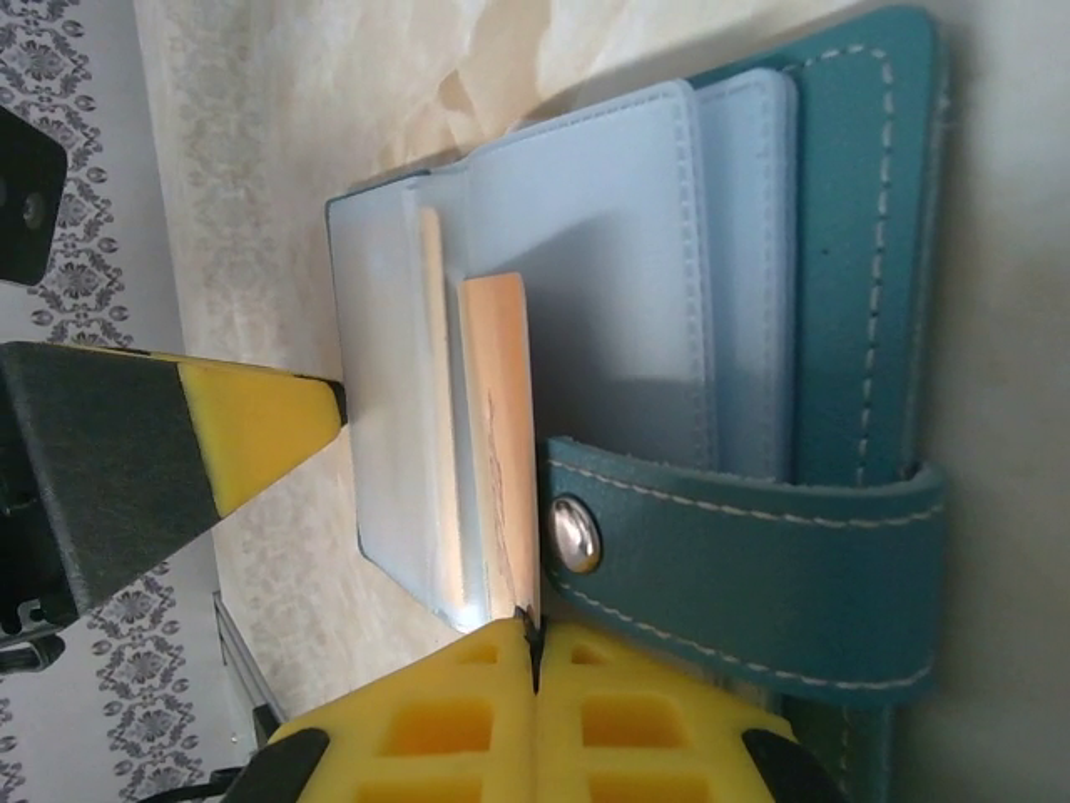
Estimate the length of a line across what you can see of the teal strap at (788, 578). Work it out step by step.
Actual span ~ 4.4 cm
Opposite edges: (548, 559), (938, 590)
Apparent span = sqrt((938 - 548)**2 + (590 - 559)**2) = 391 px
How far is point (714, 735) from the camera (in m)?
0.06
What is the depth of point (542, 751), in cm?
6.0
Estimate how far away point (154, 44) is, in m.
0.45
